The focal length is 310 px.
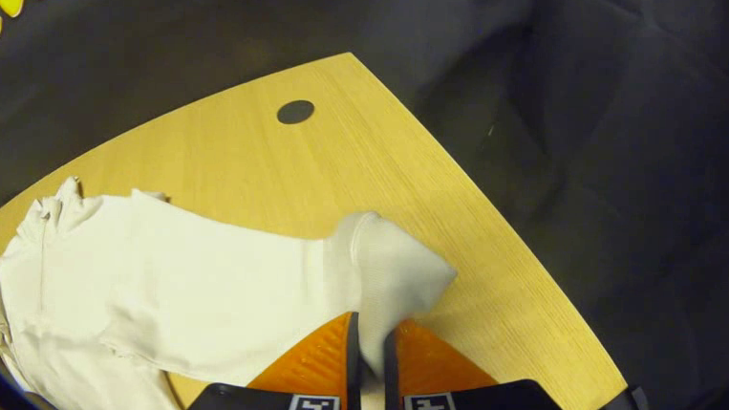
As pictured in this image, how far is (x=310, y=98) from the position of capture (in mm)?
412

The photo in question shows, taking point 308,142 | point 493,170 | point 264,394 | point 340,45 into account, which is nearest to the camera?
point 264,394

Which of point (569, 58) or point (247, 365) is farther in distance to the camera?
point (569, 58)

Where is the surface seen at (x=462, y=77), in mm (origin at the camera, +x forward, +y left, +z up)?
(569, -208, 300)

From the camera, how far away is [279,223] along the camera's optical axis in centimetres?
29.2

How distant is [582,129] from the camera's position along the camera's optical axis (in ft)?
1.432

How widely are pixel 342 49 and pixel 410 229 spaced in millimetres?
414

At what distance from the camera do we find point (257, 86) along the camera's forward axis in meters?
0.455

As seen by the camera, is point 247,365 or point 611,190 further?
point 611,190

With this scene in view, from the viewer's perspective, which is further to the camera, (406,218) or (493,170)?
(493,170)

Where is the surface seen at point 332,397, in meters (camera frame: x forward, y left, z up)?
(0.073, 0.010, -0.065)

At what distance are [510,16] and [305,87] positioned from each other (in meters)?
0.438

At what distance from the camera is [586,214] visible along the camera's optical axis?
0.472m

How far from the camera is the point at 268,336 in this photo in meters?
0.224

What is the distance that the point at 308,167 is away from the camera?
332 millimetres

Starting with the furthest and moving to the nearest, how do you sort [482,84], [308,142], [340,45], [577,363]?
[482,84]
[340,45]
[308,142]
[577,363]

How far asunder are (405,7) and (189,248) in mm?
547

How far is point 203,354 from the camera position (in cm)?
21.2

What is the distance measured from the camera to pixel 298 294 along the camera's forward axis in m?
0.244

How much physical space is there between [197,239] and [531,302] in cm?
32.2

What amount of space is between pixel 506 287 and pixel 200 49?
549mm

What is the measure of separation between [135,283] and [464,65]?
2.246ft

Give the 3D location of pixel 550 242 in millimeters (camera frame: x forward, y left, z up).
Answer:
(581, -407, -103)
